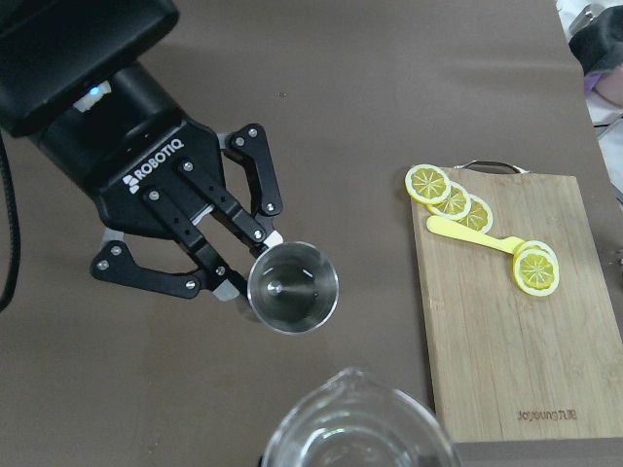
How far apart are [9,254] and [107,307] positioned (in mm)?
120

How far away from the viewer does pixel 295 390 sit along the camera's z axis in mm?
470

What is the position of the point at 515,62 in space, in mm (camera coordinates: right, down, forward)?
(322, -269, 714)

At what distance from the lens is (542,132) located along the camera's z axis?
2.180ft

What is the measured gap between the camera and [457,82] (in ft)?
2.225

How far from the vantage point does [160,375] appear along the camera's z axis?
45.4cm

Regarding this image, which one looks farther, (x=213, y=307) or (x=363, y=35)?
(x=363, y=35)

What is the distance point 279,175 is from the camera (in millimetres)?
567

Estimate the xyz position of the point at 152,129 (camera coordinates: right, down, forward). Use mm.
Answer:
(-85, -55, 240)

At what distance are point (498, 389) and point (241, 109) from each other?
45.9 cm

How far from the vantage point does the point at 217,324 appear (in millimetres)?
483

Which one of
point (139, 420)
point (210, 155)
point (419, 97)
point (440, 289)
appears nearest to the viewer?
point (210, 155)

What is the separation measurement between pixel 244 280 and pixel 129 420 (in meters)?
0.265

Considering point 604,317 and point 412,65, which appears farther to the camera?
point 412,65

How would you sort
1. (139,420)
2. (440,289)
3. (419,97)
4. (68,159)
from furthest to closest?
(419,97) > (440,289) > (139,420) > (68,159)

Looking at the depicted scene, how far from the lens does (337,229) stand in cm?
55.0

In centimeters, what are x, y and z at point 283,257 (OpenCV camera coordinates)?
(-1.5, 1.3, 23.9)

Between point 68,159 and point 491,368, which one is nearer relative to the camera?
point 68,159

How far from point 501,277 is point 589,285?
0.117m

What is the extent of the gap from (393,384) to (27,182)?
46.8 centimetres

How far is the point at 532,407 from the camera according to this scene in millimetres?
485

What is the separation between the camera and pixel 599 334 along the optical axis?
533mm

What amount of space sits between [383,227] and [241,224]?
0.327 m
